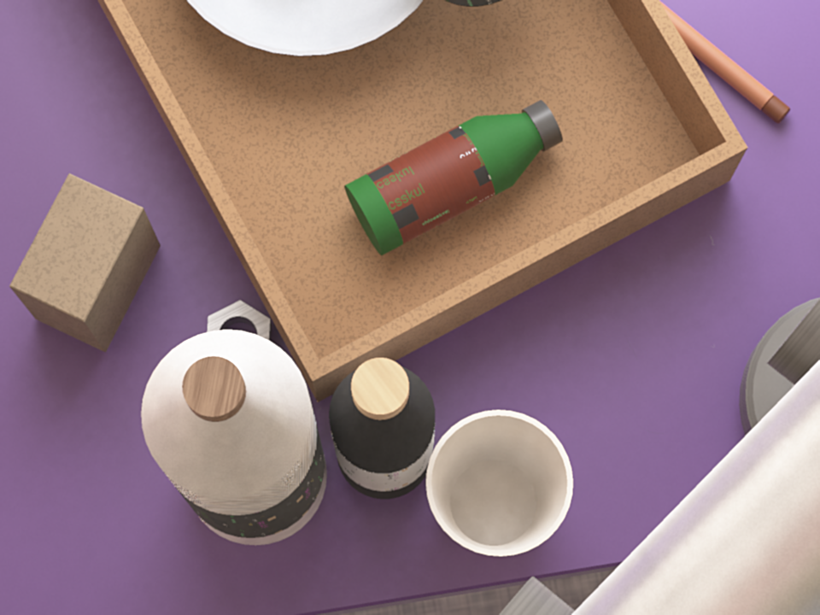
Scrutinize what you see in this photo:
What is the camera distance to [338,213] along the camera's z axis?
1405mm

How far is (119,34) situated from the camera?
1.399 metres

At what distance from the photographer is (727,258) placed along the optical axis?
1.402m

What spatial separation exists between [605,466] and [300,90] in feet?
1.020

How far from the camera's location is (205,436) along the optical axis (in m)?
1.098

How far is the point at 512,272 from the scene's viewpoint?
4.340ft

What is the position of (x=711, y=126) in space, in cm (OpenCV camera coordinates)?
(18.5, -11.1, 135.4)

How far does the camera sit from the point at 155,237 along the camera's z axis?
137.6 centimetres

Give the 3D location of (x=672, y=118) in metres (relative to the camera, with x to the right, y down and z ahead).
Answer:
(0.169, -0.122, 1.418)

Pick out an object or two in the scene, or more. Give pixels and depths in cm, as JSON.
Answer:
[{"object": "box", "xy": [86, 262], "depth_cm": 130.3}, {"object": "bottle", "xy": [383, 429], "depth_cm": 119.1}]

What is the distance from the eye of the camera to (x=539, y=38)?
143.0 centimetres

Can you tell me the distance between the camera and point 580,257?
4.558ft

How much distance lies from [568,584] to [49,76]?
81.6 cm

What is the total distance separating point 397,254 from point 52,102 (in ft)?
0.804

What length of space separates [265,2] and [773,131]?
33.8 centimetres
